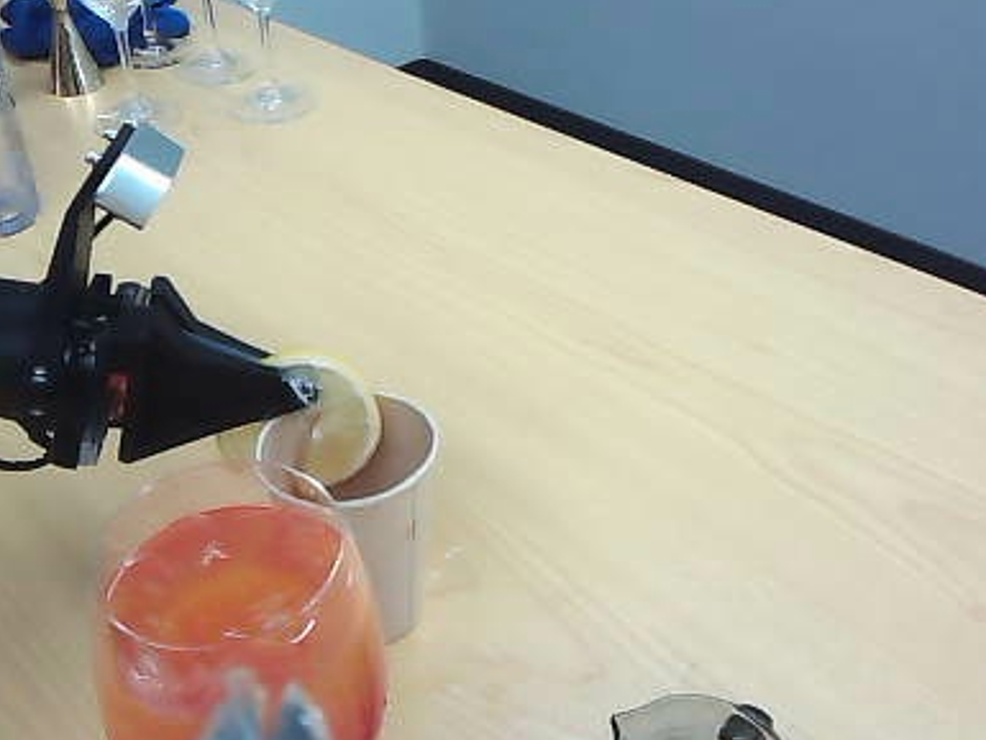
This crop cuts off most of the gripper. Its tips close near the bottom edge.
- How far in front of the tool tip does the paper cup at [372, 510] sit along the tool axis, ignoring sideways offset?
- 0.276 m.
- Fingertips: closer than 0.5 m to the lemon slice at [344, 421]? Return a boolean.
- True
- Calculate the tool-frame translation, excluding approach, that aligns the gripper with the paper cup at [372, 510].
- 0.001 m right and 0.235 m down.
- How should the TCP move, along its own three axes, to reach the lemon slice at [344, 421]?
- 0.013 m left, 0.235 m down and 0.330 m forward.
